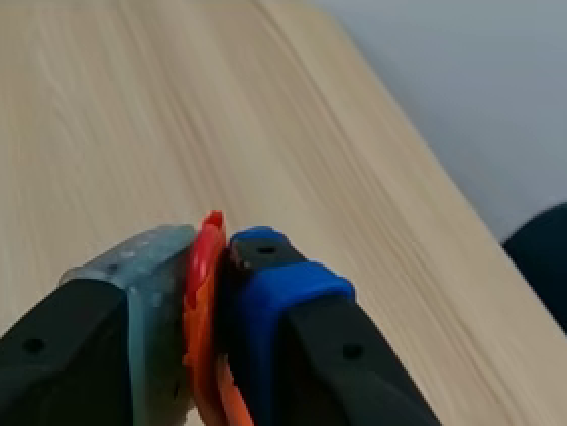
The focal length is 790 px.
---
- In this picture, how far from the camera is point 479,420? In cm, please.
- 51.8 cm
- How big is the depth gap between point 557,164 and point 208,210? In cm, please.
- 31.3 cm
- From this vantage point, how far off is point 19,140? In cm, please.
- 61.0 cm
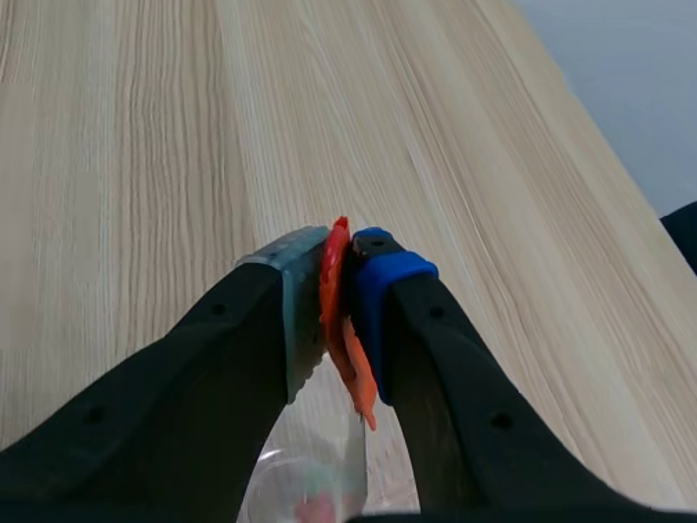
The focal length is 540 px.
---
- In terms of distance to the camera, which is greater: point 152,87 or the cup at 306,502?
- Point 152,87
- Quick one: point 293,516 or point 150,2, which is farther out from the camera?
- Point 150,2
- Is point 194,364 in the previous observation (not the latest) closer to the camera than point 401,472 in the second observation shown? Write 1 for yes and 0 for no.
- 1
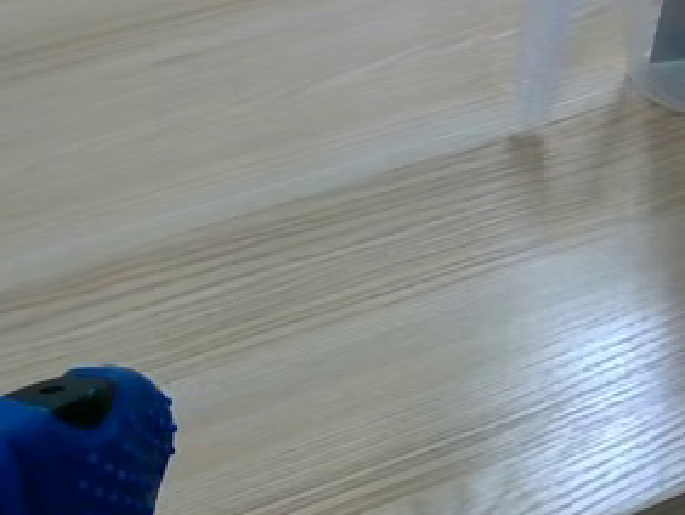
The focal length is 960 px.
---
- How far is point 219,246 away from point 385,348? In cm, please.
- 9.5 cm
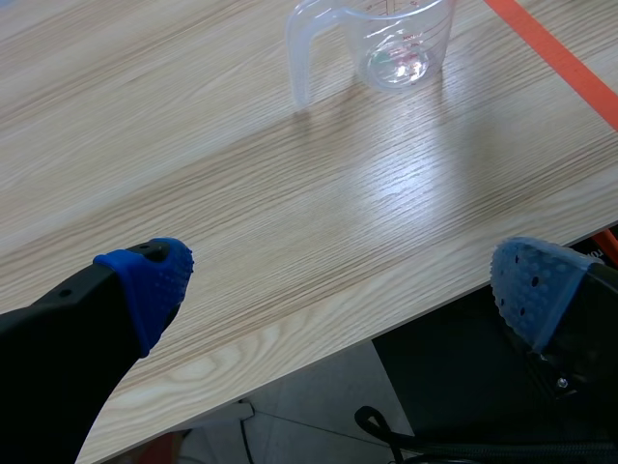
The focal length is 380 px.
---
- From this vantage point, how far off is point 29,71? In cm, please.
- 44.3 cm
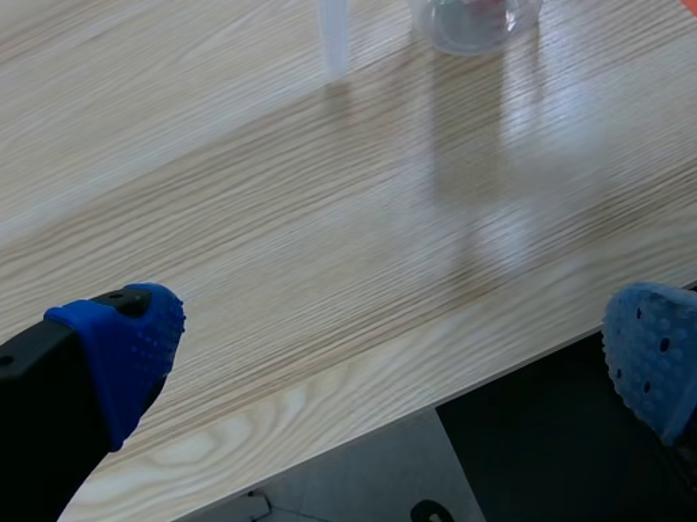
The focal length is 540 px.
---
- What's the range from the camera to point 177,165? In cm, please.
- 33.5 cm
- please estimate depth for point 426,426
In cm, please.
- 94.4 cm
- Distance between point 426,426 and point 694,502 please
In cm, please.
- 57.5 cm
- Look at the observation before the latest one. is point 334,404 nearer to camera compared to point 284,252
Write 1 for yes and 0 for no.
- 0
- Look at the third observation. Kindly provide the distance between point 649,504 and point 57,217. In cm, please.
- 28.8 cm
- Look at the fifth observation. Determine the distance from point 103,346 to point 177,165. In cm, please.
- 26.6 cm
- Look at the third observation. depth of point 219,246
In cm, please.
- 42.0 cm
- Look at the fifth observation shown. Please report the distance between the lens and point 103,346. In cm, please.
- 8.8 cm
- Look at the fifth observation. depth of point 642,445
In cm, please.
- 41.9 cm
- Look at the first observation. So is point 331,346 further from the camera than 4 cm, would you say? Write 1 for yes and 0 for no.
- 1
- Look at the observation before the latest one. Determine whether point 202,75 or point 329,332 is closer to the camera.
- Point 329,332
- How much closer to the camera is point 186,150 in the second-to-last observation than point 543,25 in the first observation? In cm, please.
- 47.1 cm
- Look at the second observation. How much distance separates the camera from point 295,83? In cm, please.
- 45.1 cm
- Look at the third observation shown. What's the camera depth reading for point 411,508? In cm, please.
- 31.3 cm
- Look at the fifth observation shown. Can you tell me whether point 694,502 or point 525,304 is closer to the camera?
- Point 525,304
